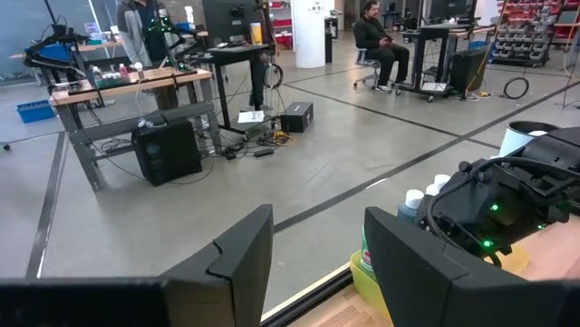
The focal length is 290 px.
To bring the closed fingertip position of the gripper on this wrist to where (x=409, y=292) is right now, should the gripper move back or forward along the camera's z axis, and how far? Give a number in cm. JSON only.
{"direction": "back", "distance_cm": 3.5}

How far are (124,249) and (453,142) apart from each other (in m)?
2.31

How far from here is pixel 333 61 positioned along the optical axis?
4.51m

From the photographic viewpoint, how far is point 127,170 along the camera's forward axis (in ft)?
7.77

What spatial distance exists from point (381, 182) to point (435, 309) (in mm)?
1885

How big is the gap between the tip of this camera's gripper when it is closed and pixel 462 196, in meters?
0.25

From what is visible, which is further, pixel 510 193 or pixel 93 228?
pixel 93 228

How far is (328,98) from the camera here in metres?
3.25

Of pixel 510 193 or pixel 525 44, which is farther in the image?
pixel 525 44

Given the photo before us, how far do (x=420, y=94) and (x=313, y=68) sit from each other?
1.73 m

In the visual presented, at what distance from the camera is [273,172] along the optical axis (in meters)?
2.13

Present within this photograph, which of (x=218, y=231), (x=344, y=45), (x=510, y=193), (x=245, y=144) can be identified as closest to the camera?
(x=510, y=193)

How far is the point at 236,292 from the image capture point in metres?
0.06

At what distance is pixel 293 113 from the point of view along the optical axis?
2637mm

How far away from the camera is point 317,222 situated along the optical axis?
1622mm

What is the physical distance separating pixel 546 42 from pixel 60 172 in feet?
17.34

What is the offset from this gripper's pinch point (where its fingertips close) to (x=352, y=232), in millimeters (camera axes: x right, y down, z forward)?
(304, 322, 1418)

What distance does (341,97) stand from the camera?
3230 millimetres

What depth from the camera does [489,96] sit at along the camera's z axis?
2780 millimetres

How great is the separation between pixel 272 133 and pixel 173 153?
94.1 centimetres

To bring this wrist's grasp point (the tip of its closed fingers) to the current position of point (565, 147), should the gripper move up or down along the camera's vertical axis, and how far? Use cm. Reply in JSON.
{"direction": "up", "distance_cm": 3.6}

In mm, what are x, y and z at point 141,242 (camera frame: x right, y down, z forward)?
(-846, 424, 1636)

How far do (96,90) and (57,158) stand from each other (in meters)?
1.69

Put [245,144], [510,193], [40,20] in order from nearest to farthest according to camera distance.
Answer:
[510,193] → [245,144] → [40,20]

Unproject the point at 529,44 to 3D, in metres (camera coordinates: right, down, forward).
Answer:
(2.881, -1.482, 3.527)

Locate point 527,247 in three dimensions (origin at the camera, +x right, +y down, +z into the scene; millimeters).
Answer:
(400, 138, 493)

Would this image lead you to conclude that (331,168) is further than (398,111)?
No
